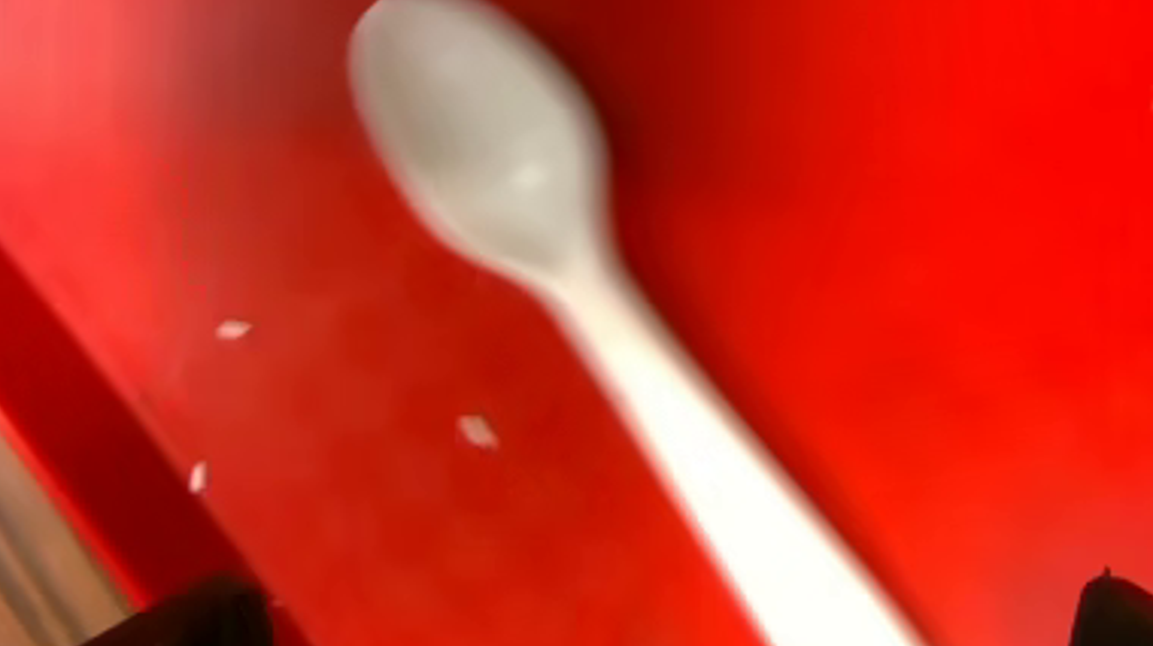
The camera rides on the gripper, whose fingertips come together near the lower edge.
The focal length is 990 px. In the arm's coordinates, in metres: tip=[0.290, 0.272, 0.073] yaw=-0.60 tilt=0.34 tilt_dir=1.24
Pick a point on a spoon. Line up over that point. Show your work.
Spoon: at (611, 377)
Where the gripper would land: (710, 420)
Error right in the image ~ -0.017 m
Error up in the image ~ 0.008 m
Image right, in the arm's axes = (cos(yaw), sin(yaw)) = (cos(-0.60), sin(-0.60)) = (0.825, -0.565)
Image up, in the arm's axes = (-sin(yaw), cos(yaw)) = (0.565, 0.825)
Move = error right * image right + error up * image up = -0.017 * (0.825, -0.565) + 0.008 * (0.565, 0.825) = (-0.010, 0.016) m
Goal = tip + move = (0.290, 0.272) + (-0.010, 0.016) = (0.280, 0.288) m
Distance to move = sqrt((-0.010)**2 + 0.016**2) = 0.019 m
Lined up before the move (within 0.02 m)? 0.019 < 0.02, so yes
